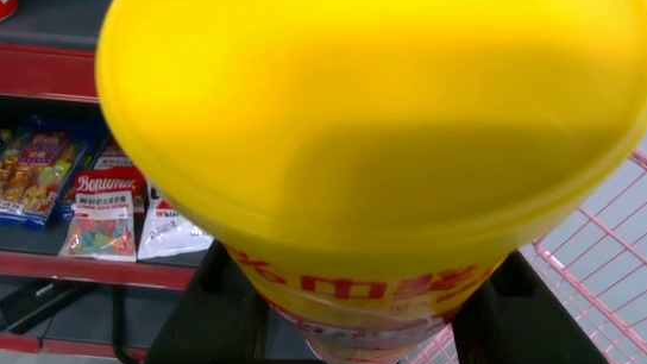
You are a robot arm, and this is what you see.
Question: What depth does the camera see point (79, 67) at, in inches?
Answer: The camera is 12 inches from point (79, 67).

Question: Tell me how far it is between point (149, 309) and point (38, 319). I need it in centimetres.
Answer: Roughly 26 centimetres.

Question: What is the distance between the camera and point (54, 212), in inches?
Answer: Somewhere near 27 inches.

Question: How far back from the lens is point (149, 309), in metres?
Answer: I'd say 1.00 metres.

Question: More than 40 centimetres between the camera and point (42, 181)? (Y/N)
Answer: Y

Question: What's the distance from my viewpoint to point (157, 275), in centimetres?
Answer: That's 65 centimetres.

